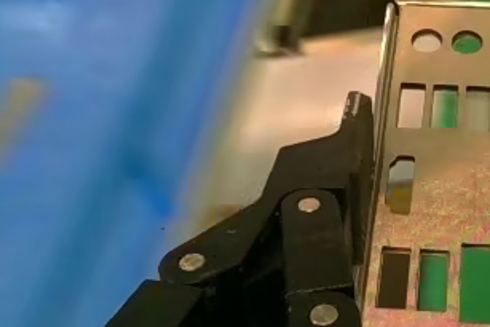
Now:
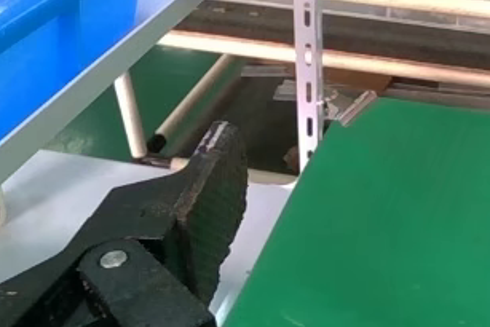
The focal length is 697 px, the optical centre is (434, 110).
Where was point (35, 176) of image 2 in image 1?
hidden
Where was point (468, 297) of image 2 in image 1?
out of view
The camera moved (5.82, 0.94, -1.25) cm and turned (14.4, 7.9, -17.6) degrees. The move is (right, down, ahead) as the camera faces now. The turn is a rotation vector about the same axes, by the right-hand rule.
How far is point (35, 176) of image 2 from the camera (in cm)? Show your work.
Match in image 1: hidden, so can't triangulate
Depth by eye ≈ 87.2 cm
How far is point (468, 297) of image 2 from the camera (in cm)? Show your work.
Match in image 1: out of view, so can't triangulate
Depth by eye ≈ 61.1 cm
